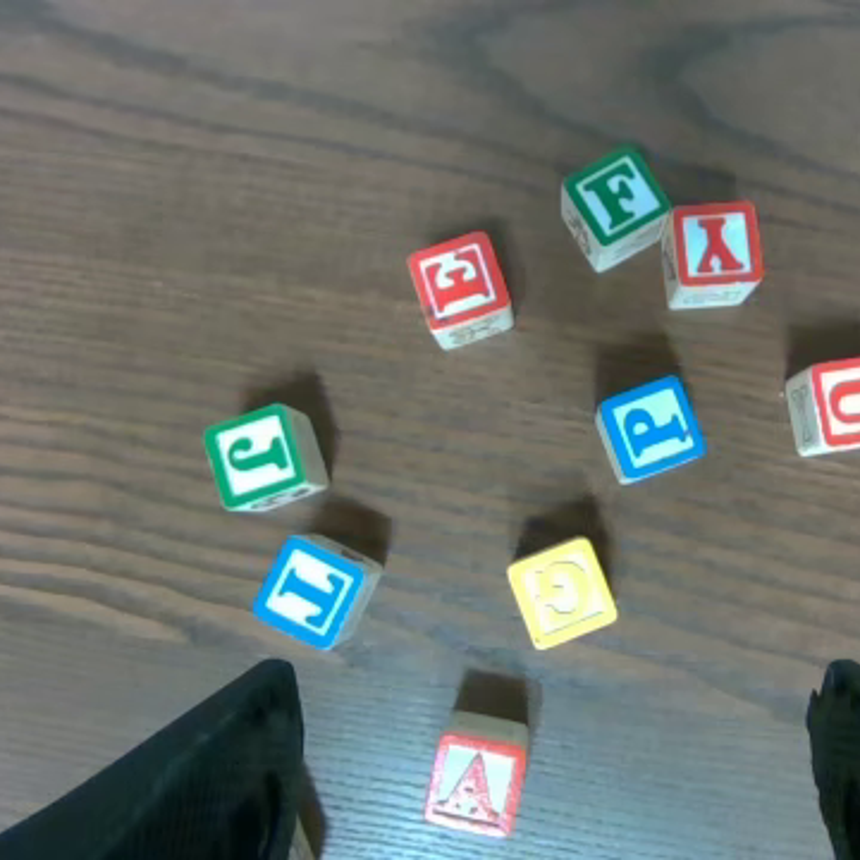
**Question:** Relative to the gripper, where exactly is the red-framed cube at (457, 273): left/right, above/below, ahead/behind?
[1] right: 32 millimeters, up: 1 millimeter, forward: 201 millimeters
[2] left: 32 millimeters, up: 1 millimeter, forward: 201 millimeters
**Answer:** 2

**Question:** Please check if the fingers are aligned to the blue-framed cube at (648, 421) within 40 millimeters.
[1] Yes
[2] No
**Answer:** 2

**Question:** Could you tell me how far to the left or right the yellow cube at (557, 581) is from the fingers? No need to be exact.
**Answer:** Right: 3 millimeters.

**Question:** how much further does the gripper need to advance to be level with the blue-framed cube at (648, 421)
[1] 954 millimeters
[2] 305 millimeters
[3] 539 millimeters
[4] 173 millimeters
**Answer:** 4

**Question:** I need the approach-axis distance from the fingertips to the yellow cube at (557, 581).
[1] 241 millimeters
[2] 143 millimeters
**Answer:** 2

